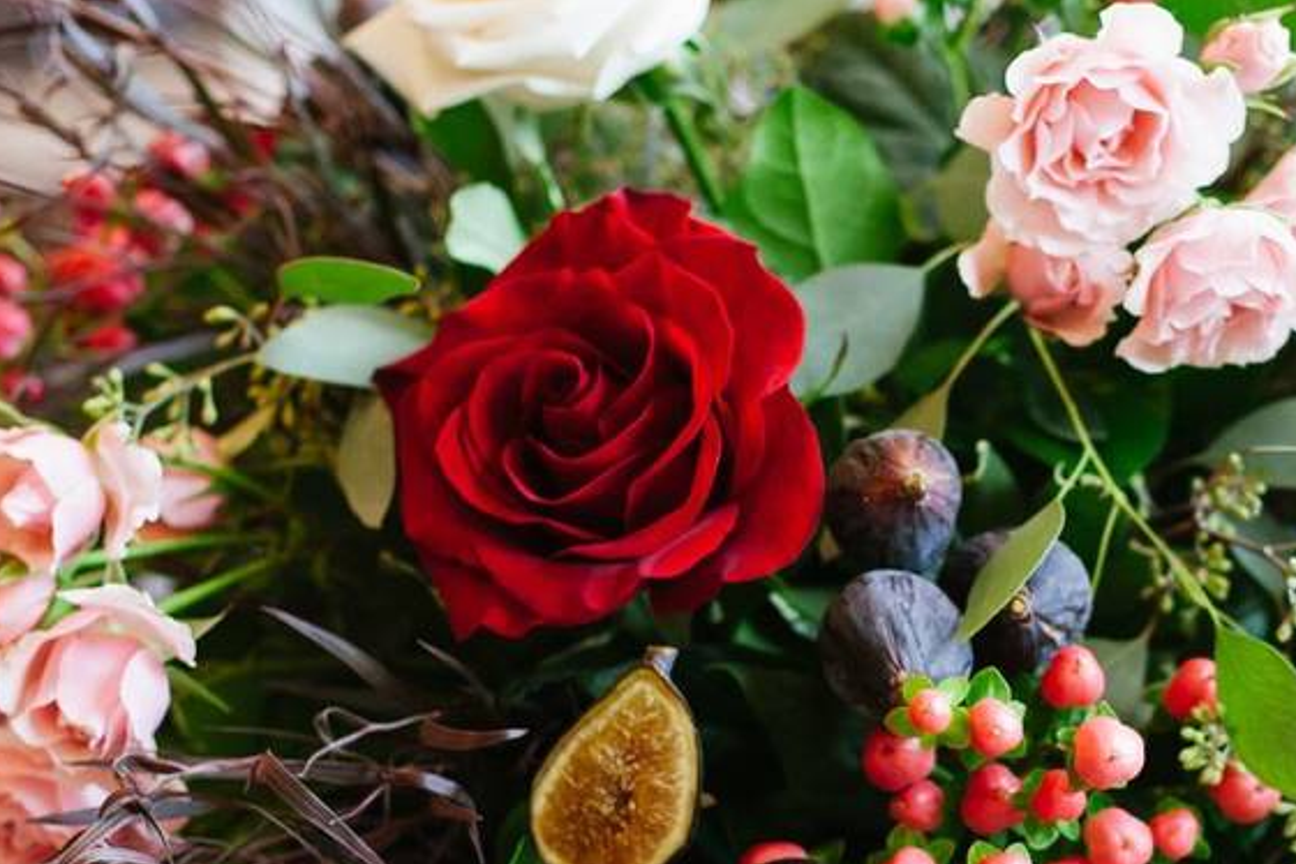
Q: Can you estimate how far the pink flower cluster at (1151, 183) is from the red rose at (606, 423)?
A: approximately 11.8 centimeters
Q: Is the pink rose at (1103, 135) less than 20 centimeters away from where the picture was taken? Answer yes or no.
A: no
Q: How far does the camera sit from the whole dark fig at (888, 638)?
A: approximately 53.1 centimeters
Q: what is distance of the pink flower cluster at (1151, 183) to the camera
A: approximately 53.8 centimeters
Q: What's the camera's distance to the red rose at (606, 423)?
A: approximately 55.2 centimeters
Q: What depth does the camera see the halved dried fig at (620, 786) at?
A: approximately 55.0 centimeters
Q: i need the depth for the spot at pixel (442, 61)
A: approximately 59.5 centimeters
